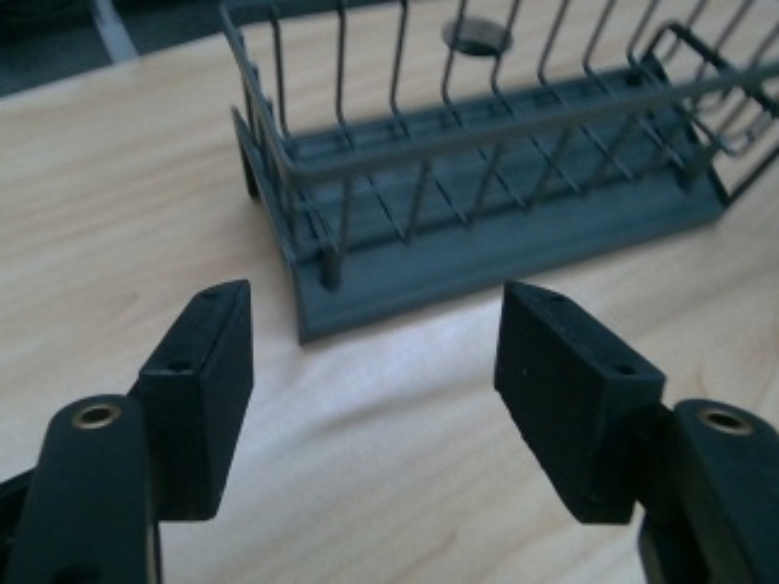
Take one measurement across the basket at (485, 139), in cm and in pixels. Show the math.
Actual span ≈ 24.8 cm
Edge pixels: (247, 171), (763, 171)
Apparent span = 763 - 247 = 516 px
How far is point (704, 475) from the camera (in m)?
0.057
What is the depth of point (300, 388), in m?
0.223
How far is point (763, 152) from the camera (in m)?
0.308
